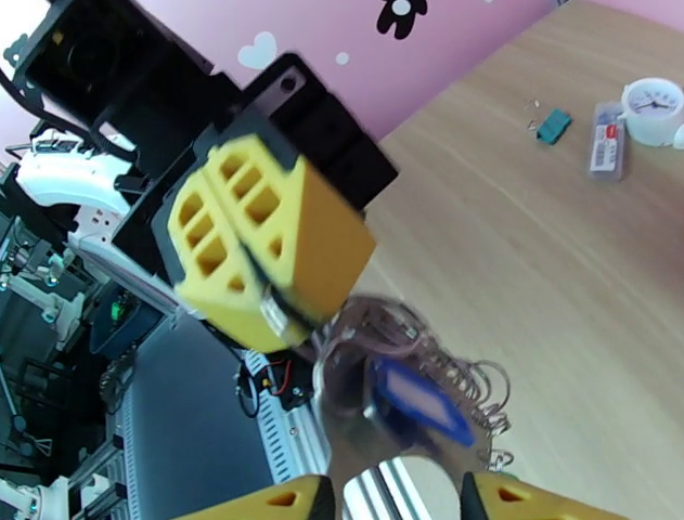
<question>i need the depth for pixel (x=529, y=371)
A rough figure will do. Don't use digits.</question>
<answer>Forty centimetres.</answer>
<question>I'd like the distance from the camera to the blue-tagged key at (x=420, y=403). A rough figure will do. Don't use digits.</question>
<answer>Eleven centimetres.</answer>
<question>What distance separates pixel (x=112, y=98) from the camera? A rough figure will do. Don't use digits.</question>
<answer>Thirteen centimetres.</answer>
<question>Report the depth value at pixel (x=41, y=302). A rough figure will do. Don't use digits.</question>
<answer>One hundred eighteen centimetres.</answer>
